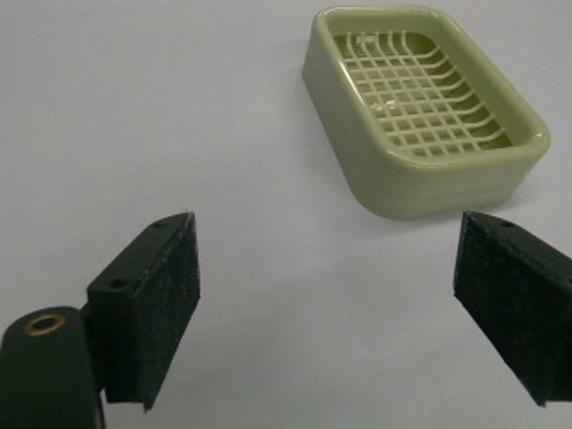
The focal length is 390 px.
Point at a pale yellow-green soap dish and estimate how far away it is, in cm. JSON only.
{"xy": [438, 134], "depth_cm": 18.9}
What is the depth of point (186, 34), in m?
0.24
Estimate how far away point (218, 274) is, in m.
0.15
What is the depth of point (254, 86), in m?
0.22
